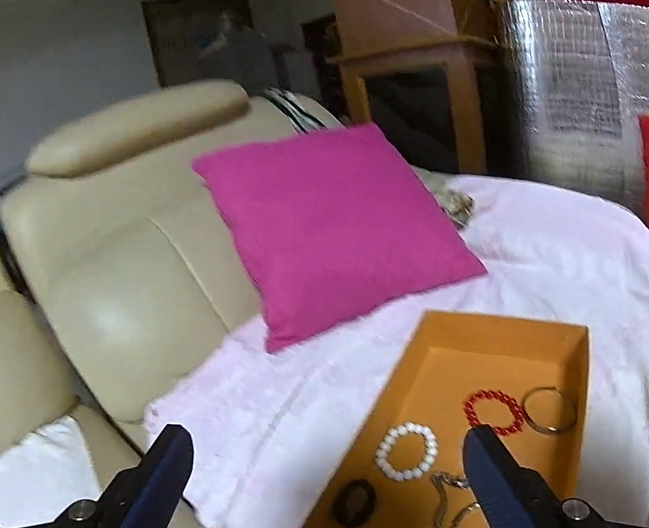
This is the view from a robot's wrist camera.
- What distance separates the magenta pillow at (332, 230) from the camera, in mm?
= 608
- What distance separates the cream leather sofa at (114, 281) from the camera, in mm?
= 565
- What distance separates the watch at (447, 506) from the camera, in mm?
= 287
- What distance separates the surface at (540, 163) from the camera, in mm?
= 1068
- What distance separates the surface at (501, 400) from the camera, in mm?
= 374
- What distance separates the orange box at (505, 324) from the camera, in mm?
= 413
